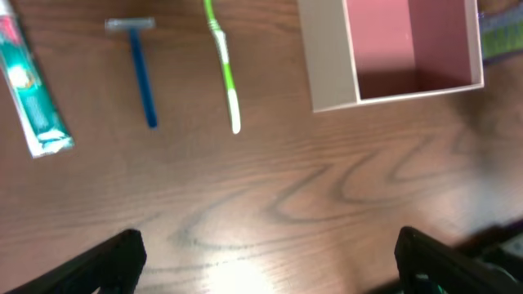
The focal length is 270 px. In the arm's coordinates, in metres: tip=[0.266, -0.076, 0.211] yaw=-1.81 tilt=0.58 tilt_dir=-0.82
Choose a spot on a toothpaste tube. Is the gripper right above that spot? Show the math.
Toothpaste tube: pixel (47, 137)
Going straight down, the gripper lands at: (198, 179)
Offset right in the image ≈ -0.145 m
Offset up in the image ≈ 0.044 m
Image right, in the arm's axes = (cos(yaw), sin(yaw)) = (cos(-1.81), sin(-1.81)) = (-0.237, -0.972)
Image up, in the arm's axes = (-sin(yaw), cos(yaw)) = (0.972, -0.237)
Move = offset right * image right + offset up * image up = -0.145 * (-0.237, -0.972) + 0.044 * (0.972, -0.237) = (0.077, 0.131) m
Goal = tip + move = (0.266, -0.076) + (0.077, 0.131) = (0.343, 0.055) m
Distance to move = sqrt(0.077^2 + 0.131^2) = 0.152 m
Lined up (within 0.02 m)? 0.152 >= 0.02, so no
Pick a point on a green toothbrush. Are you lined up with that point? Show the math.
Green toothbrush: pixel (218, 35)
Going straight down, the gripper lands at: (198, 179)
Offset right in the image ≈ 0.020 m
Offset up in the image ≈ 0.167 m
Image right, in the arm's axes = (cos(yaw), sin(yaw)) = (cos(-1.81), sin(-1.81)) = (-0.237, -0.972)
Image up, in the arm's axes = (-sin(yaw), cos(yaw)) = (0.972, -0.237)
Move = offset right * image right + offset up * image up = 0.020 * (-0.237, -0.972) + 0.167 * (0.972, -0.237) = (0.158, -0.059) m
Goal = tip + move = (0.266, -0.076) + (0.158, -0.059) = (0.424, -0.135) m
Distance to move = sqrt(0.158^2 + (-0.059)^2) = 0.169 m
Lined up (within 0.02 m)? 0.169 >= 0.02, so no
